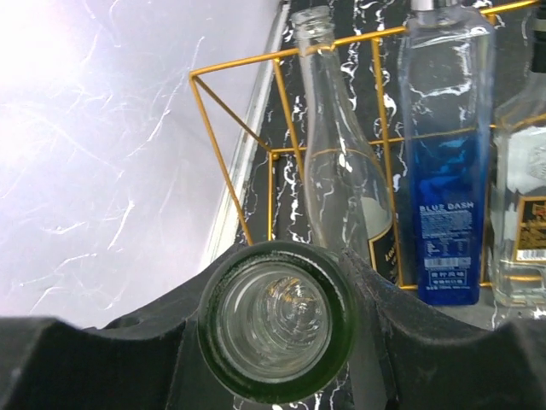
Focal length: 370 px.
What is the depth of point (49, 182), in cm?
32.3
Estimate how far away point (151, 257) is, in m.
0.462
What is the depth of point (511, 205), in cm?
30.6
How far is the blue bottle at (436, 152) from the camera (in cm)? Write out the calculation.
Physical size ≈ 6.5 cm
Edges: (406, 151), (488, 154)
Size in the image = √((488 − 406)² + (154 − 151)²) = 82 px
Depth = focal length × physical size ÷ size in the image = 370 × 6.5 ÷ 82 = 29.3 cm
